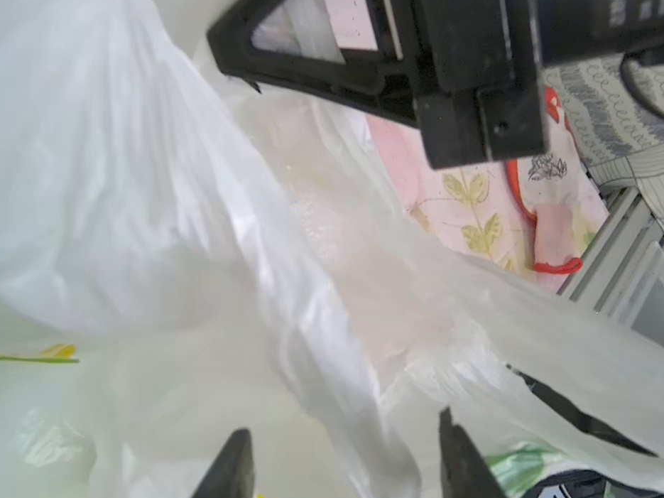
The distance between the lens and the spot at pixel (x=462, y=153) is 117 mm.
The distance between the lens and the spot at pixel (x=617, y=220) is 568 mm.
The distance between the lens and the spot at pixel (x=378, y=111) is 130 mm.
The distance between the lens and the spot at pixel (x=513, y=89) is 103 mm.
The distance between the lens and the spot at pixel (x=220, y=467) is 86 mm.
